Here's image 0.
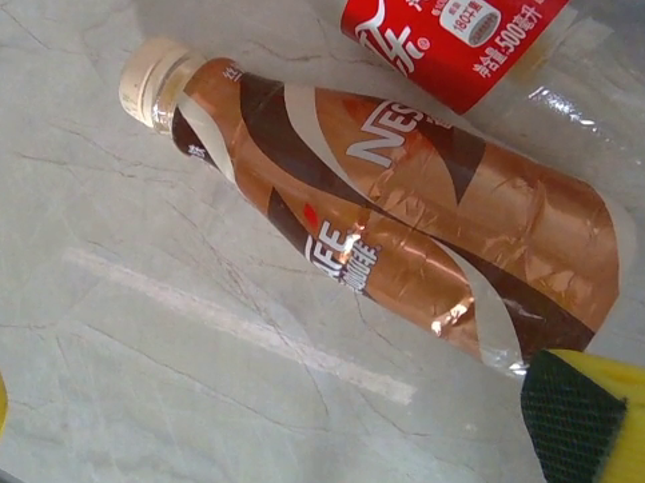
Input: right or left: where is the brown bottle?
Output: right
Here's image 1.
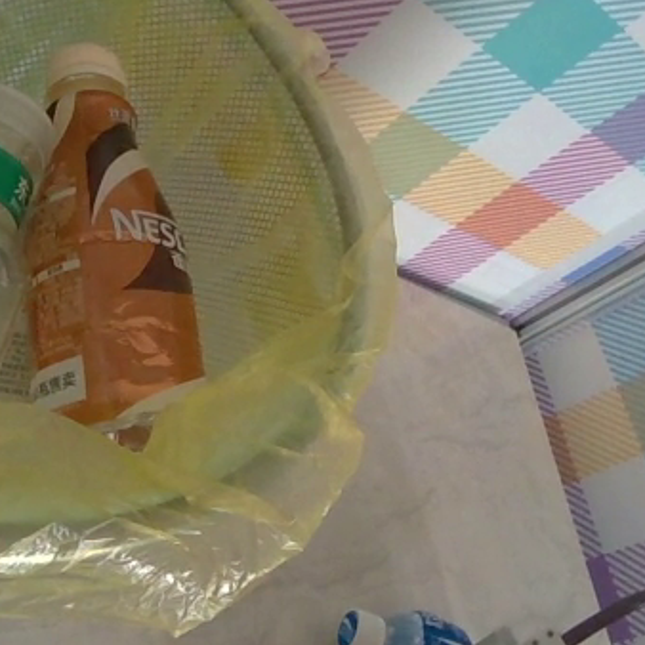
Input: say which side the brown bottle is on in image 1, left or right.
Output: left
